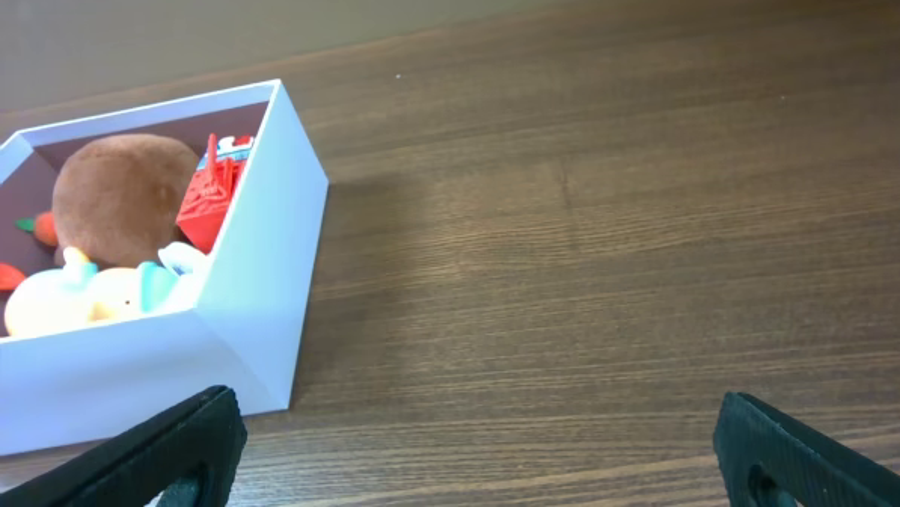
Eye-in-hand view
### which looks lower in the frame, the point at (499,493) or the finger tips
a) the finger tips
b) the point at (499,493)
b) the point at (499,493)

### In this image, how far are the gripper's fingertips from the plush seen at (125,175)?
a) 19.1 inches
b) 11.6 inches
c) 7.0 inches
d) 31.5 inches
b) 11.6 inches

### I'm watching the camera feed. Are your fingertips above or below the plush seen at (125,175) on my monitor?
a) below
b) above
a) below

